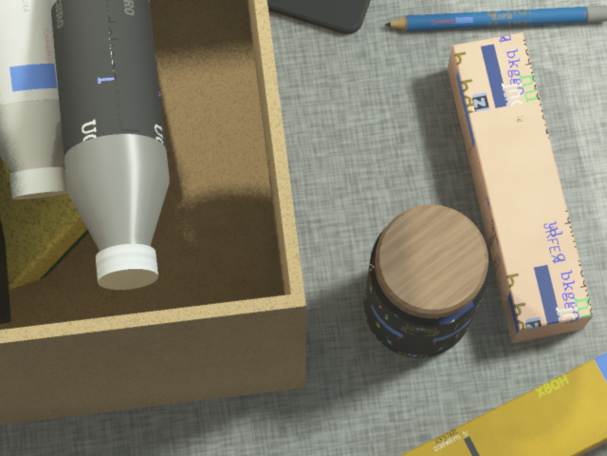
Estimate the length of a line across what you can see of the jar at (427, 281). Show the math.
True size ≈ 6.4 cm
Endpoints: (368, 271), (484, 291)
Size in the image = √((484 − 368)² + (291 − 271)²) = 118 px
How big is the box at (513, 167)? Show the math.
True size ≈ 18.4 cm
Endpoints: (484, 40), (553, 335)
Size in the image = √((553 − 484)² + (335 − 40)²) = 303 px
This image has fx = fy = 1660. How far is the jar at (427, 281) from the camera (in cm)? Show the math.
Distance = focal length × true size / size in the image = 1660 × 6.4 / 118 = 90.0 cm
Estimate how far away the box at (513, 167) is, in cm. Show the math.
Distance = focal length × true size / size in the image = 1660 × 18.4 / 303 = 100.8 cm
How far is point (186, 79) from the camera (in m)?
1.043
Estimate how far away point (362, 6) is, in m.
1.050
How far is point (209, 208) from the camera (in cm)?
102.0
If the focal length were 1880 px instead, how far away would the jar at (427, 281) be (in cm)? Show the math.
Distance = focal length × true size / size in the image = 1880 × 6.4 / 118 = 102.0 cm
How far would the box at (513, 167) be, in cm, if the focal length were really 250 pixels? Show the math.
Distance = focal length × true size / size in the image = 250 × 18.4 / 303 = 15.2 cm
